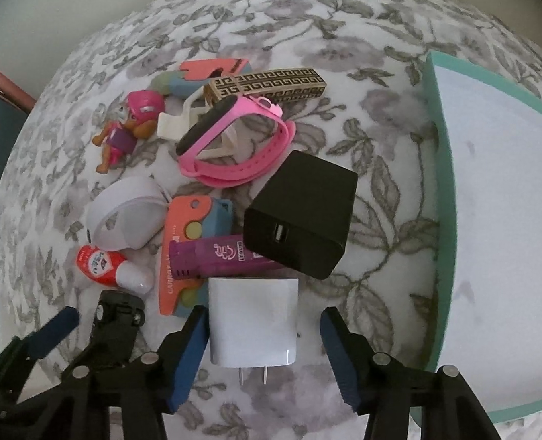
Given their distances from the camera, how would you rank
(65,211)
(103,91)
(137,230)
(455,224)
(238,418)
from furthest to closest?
(103,91)
(65,211)
(137,230)
(238,418)
(455,224)

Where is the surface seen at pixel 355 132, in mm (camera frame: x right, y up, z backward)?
(55, 58, -148)

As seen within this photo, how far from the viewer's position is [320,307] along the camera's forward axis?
0.409 ft

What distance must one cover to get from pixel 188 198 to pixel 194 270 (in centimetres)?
4.5

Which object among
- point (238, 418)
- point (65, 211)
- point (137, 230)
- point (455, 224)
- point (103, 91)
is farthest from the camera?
point (103, 91)

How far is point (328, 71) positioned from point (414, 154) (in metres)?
0.093

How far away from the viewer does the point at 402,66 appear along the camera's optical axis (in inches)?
6.09

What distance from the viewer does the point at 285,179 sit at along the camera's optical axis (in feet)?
0.359

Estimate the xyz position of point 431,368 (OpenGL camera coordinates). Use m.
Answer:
(0.075, -0.065, -0.080)

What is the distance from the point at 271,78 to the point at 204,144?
0.211 feet

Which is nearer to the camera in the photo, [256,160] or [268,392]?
[268,392]

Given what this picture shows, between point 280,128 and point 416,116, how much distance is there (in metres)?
0.099

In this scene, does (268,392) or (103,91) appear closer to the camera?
(268,392)

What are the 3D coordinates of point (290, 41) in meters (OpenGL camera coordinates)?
(0.019, 0.166, -0.185)

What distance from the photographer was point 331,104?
0.157 metres

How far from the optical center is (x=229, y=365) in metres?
0.095

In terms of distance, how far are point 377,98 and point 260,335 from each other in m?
0.170

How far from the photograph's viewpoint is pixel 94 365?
0.085 metres

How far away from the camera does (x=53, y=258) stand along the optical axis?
0.188m

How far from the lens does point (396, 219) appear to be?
128mm

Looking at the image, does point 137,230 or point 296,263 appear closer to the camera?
point 296,263

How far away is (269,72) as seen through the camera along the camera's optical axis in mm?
141

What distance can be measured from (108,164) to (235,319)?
0.562ft
